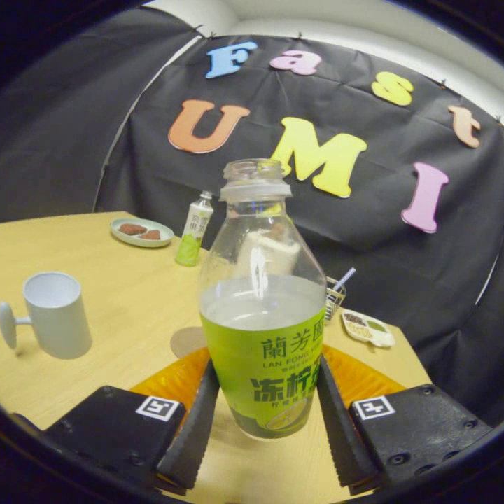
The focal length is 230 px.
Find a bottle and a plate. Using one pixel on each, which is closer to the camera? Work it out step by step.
Bottle: pixel (261, 282), depth ≈ 9.1 cm
Plate: pixel (149, 225), depth ≈ 71.5 cm
Compare the depths: 9.1 < 71.5
Closer to the camera: bottle
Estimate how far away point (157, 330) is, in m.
0.300
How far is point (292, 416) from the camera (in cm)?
10.7
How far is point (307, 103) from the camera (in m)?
0.644
